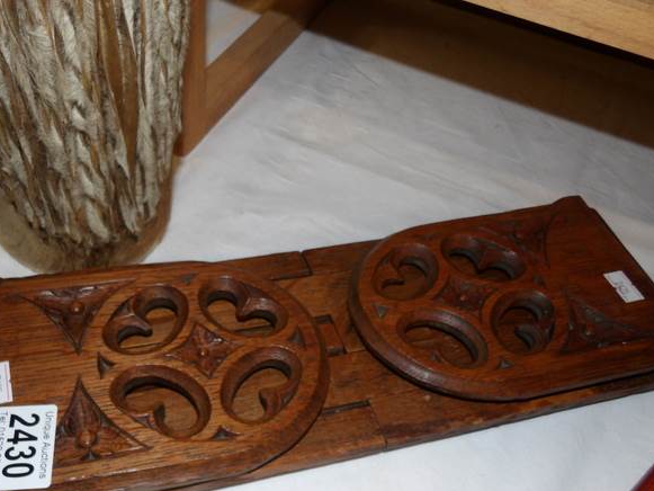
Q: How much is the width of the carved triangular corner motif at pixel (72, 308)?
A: roughly 36 mm
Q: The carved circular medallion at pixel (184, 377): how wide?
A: roughly 115 mm
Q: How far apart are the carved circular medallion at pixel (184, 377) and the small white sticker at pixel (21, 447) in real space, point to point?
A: roughly 73 mm
